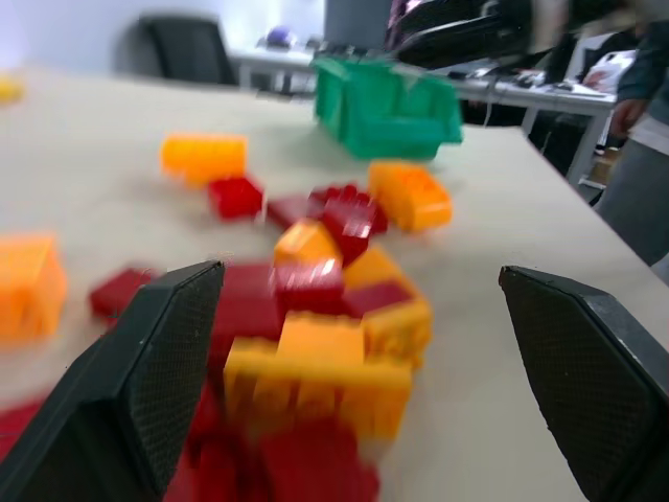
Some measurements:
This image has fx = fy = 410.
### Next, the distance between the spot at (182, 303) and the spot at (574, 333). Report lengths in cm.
7.1

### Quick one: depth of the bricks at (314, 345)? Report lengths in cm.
15.2

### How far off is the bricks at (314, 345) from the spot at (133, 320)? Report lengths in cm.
9.1

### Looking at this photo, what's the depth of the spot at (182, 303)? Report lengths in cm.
7.6

